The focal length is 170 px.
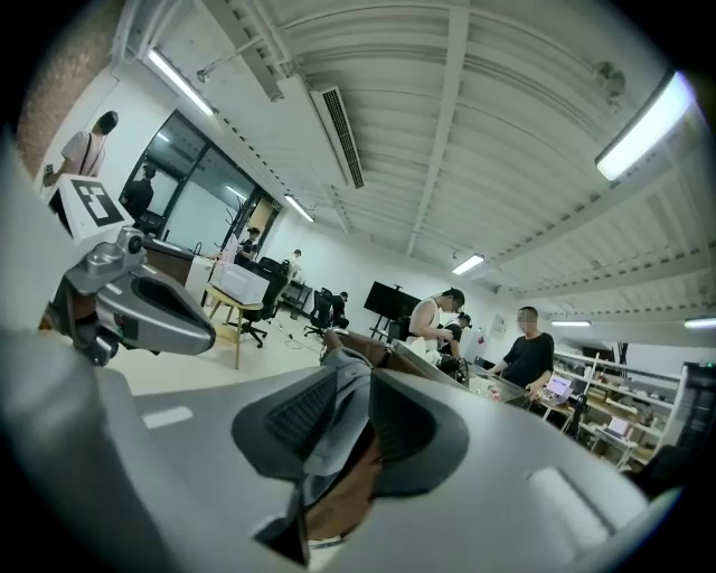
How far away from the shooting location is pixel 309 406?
7.9 cm

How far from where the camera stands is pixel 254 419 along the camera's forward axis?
0.049 metres

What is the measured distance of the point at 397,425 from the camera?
69 mm

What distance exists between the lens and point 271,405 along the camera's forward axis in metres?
0.058
